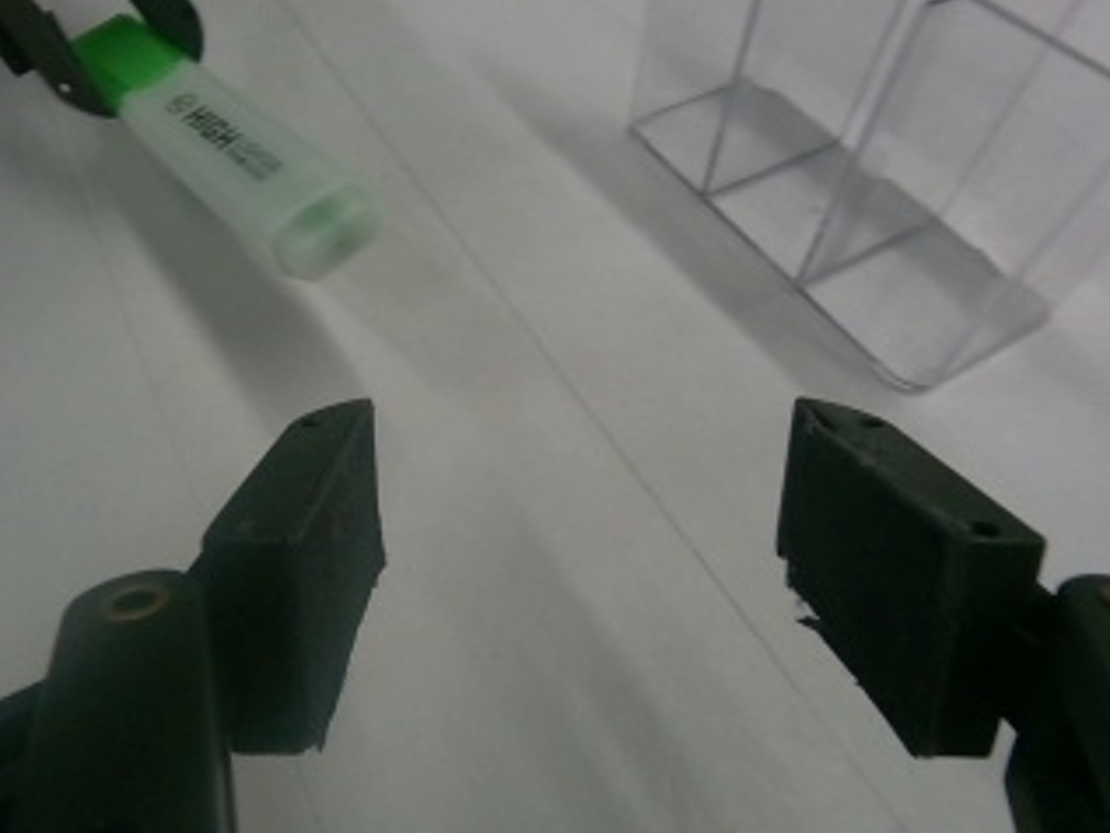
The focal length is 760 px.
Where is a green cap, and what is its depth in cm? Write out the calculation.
Pixel: (124, 54)
Endpoints: (91, 76), (152, 35)
Apparent size = sqrt((152 - 91)^2 + (76 - 35)^2) = 73 px
Real size ≈ 1.9 cm
Distance = focal length * real size / apparent size = 760 * 1.9 / 73 = 19.8 cm
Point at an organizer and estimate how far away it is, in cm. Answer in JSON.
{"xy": [929, 141], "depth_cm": 15.9}
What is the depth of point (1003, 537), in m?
0.07
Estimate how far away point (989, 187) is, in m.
0.15
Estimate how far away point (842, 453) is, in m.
0.09
